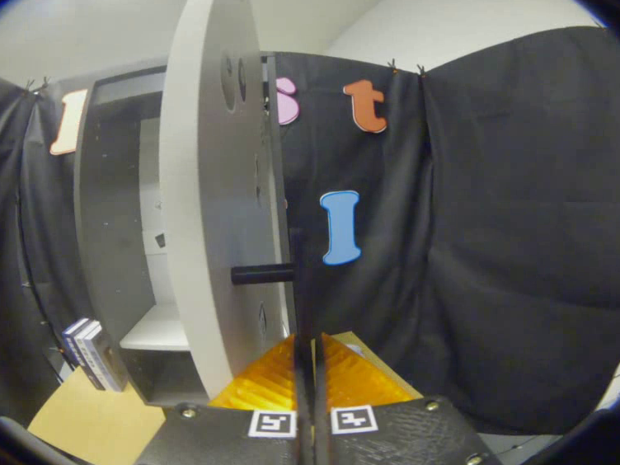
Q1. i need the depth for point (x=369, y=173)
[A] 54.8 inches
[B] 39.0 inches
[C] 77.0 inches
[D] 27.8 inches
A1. B

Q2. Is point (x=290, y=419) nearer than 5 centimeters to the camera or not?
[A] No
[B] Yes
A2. A

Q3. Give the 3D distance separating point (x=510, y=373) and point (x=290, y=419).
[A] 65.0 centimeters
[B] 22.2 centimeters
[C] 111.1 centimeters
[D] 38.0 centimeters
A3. C

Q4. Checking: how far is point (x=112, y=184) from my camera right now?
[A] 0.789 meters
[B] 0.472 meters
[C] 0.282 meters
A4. B

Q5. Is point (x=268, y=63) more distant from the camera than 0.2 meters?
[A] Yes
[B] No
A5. A

